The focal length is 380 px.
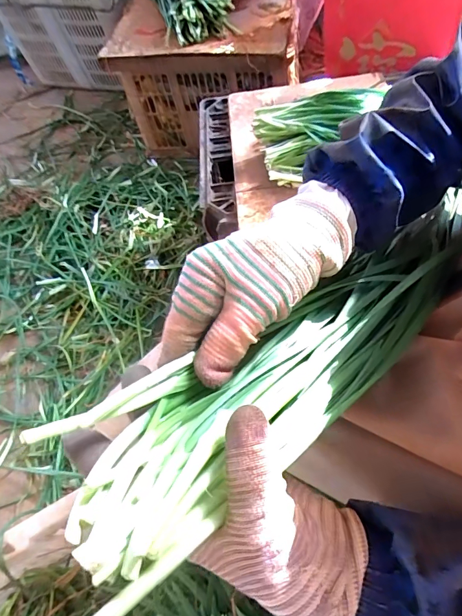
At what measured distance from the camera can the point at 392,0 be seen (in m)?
0.726

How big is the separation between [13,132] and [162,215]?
669 mm

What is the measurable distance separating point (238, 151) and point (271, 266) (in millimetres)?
493

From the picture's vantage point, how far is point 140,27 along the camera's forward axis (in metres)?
0.939

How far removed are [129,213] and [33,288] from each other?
27.3 centimetres

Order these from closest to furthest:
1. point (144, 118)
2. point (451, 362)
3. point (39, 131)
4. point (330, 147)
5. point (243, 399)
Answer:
point (243, 399) < point (330, 147) < point (451, 362) < point (144, 118) < point (39, 131)

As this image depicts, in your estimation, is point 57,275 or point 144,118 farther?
point 144,118

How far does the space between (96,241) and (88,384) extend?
343mm

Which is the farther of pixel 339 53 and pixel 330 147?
pixel 339 53

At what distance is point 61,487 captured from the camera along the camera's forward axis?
2.293 feet

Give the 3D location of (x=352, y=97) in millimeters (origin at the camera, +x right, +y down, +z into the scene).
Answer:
(190, -322, 579)

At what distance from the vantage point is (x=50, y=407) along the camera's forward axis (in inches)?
30.38

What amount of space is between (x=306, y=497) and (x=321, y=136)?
518 mm

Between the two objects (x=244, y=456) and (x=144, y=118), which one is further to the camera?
(x=144, y=118)

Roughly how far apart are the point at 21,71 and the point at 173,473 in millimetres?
1545

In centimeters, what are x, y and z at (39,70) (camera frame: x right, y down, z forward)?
(-58.6, -73.3, 127.3)

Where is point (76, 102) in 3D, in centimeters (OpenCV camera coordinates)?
(-47.9, -64.7, 128.3)

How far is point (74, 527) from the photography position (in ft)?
0.576

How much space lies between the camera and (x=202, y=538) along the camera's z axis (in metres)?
0.176

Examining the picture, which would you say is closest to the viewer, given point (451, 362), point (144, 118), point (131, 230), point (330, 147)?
point (330, 147)

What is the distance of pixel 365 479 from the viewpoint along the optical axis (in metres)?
0.270

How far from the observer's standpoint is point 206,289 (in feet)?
0.726

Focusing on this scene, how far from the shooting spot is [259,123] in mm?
593
